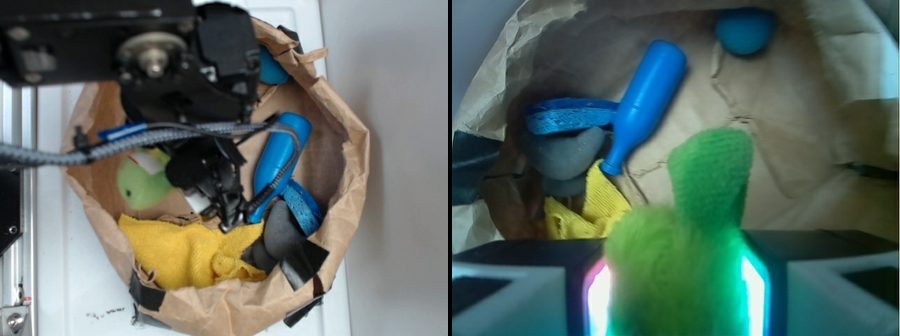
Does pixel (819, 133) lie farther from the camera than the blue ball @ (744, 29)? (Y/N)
Y
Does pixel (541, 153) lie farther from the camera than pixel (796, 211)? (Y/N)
N
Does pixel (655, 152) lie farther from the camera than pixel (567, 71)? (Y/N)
Y
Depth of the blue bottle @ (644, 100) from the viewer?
About 0.172 m
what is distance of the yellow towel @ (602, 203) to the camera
About 0.186 m
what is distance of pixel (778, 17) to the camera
About 0.157 m
